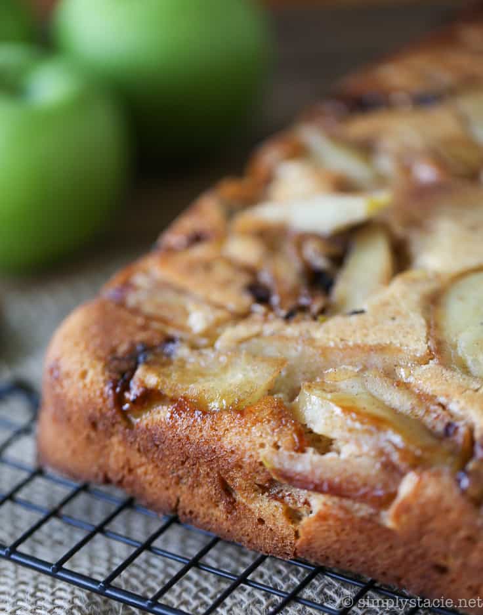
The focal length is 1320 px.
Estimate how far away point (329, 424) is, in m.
0.329
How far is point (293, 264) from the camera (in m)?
0.403
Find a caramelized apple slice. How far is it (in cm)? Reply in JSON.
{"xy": [368, 423], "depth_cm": 32.3}
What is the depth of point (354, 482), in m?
0.321
